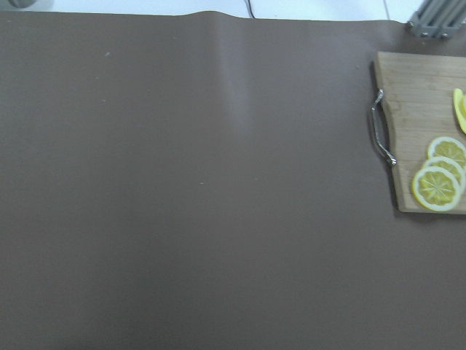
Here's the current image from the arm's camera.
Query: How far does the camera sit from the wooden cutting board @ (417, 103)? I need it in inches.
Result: 18.8
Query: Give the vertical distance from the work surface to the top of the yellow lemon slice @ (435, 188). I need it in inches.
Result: 1.0
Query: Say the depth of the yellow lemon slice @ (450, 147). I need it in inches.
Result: 17.8
